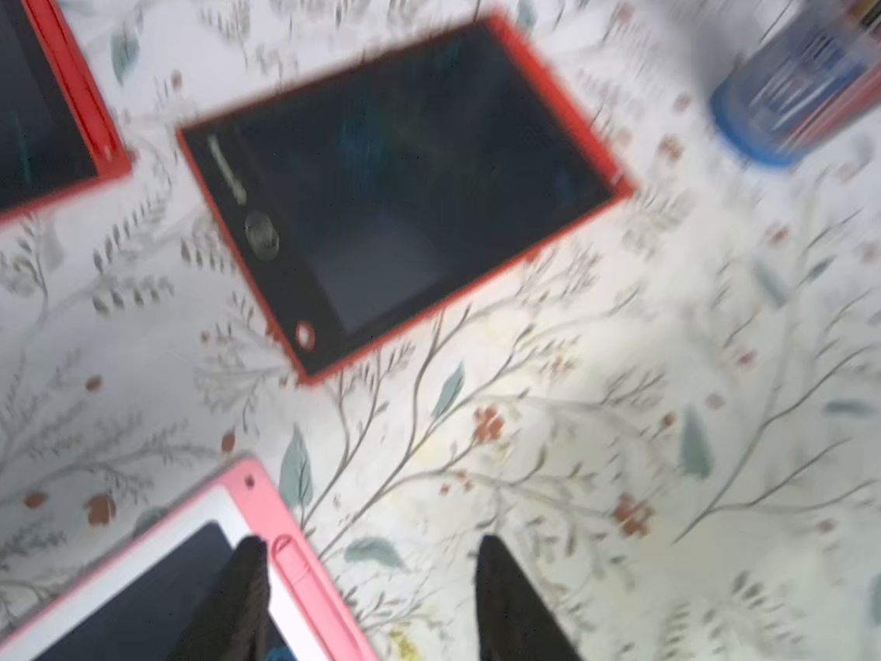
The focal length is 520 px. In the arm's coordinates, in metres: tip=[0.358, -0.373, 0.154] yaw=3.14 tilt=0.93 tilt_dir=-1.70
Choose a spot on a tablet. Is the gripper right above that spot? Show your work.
Tablet: at (410, 172)
Going straight down, the gripper lands at: (311, 548)
Offset right in the picture ~ 0.047 m
Offset up in the picture ~ 0.171 m
Picture right, in the arm's axes = (cos(yaw), sin(yaw)) = (cos(3.14), sin(3.14)) = (-1.000, 0.002)
Picture up, in the arm's axes = (-sin(yaw), cos(yaw)) = (-0.002, -1.000)
Move = offset right * picture right + offset up * picture up = 0.047 * (-1.000, 0.002) + 0.171 * (-0.002, -1.000) = (-0.047, -0.171) m
New position = tip + move = (0.358, -0.373) + (-0.047, -0.171) = (0.311, -0.544) m
Distance to move = sqrt((-0.047)**2 + (-0.171)**2) = 0.177 m
Lined up (within 0.02 m)? 0.177 >= 0.02, so no
